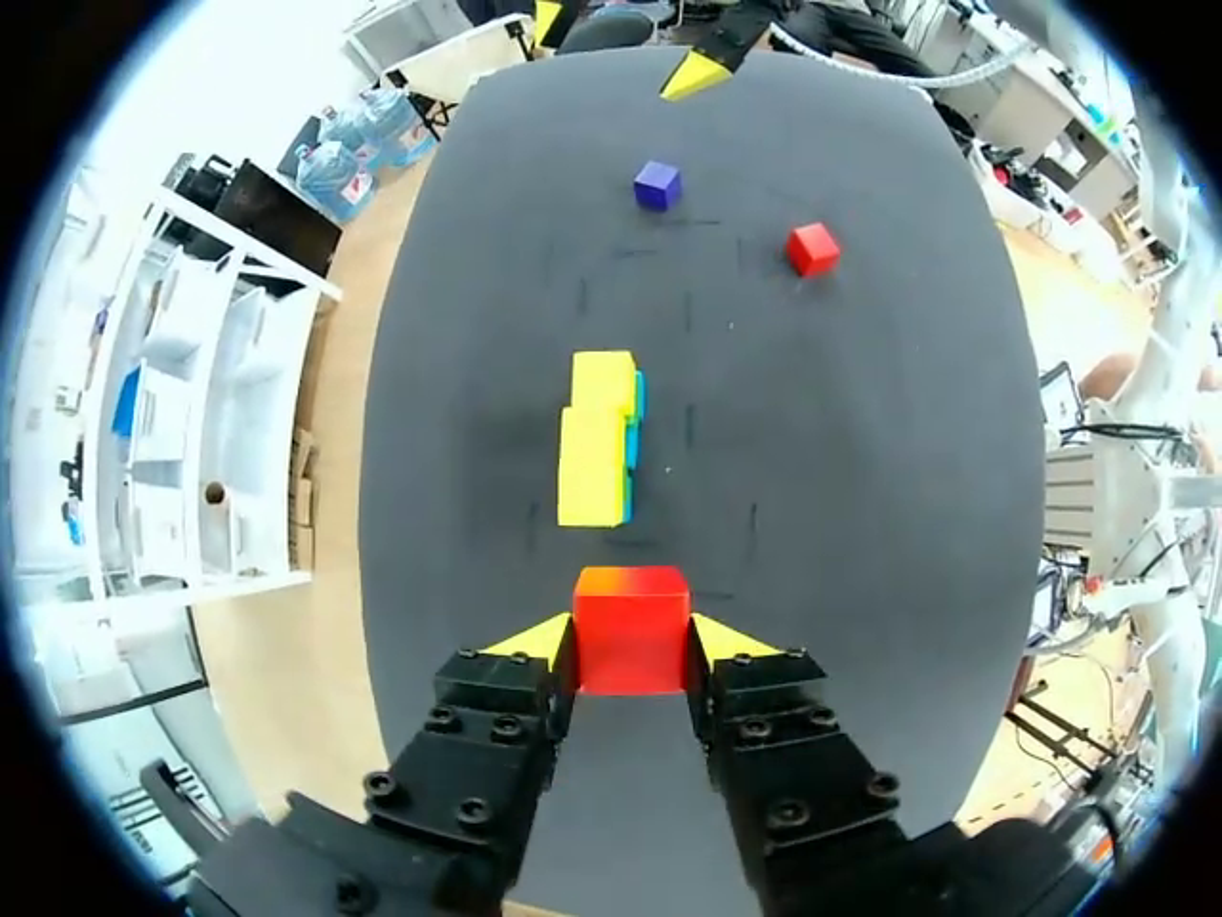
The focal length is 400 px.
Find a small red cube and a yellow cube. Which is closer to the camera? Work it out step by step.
Small red cube: pixel (812, 249), depth ≈ 25.3 cm
Yellow cube: pixel (604, 373), depth ≈ 20.7 cm
Depths: 20.7 < 25.3
Answer: yellow cube
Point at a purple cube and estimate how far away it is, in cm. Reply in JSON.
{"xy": [655, 182], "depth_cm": 27.3}
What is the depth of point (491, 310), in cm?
31.6
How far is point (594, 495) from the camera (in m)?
0.204
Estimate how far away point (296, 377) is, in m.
1.051
